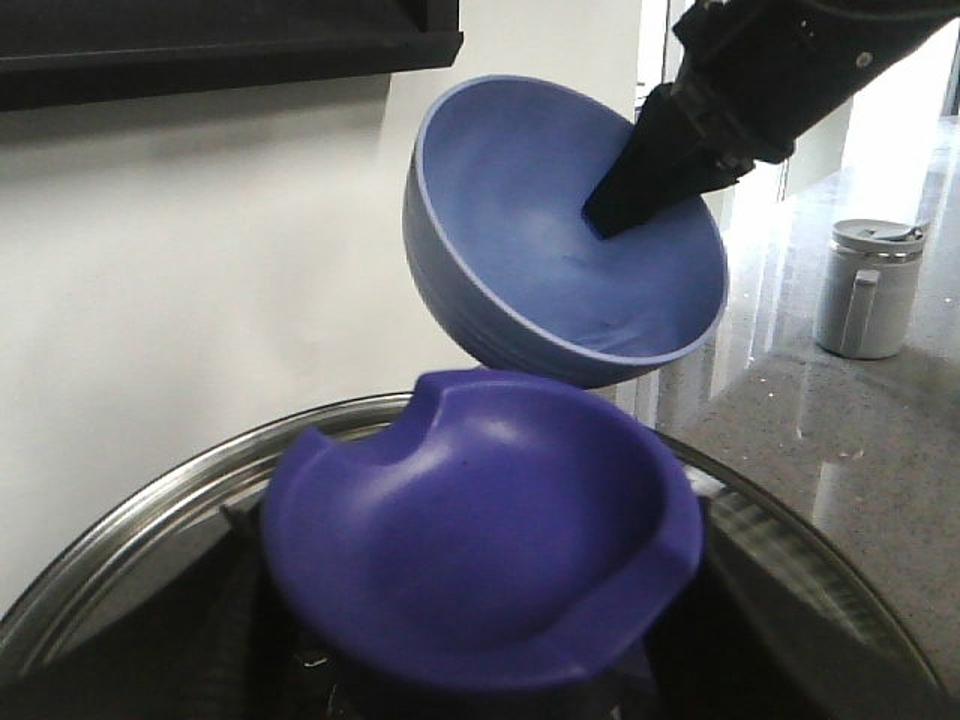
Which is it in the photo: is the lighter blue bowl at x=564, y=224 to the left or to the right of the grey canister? left
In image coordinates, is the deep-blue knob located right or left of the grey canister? left
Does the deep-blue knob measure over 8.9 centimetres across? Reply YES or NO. NO
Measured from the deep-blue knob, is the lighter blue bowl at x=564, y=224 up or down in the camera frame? up
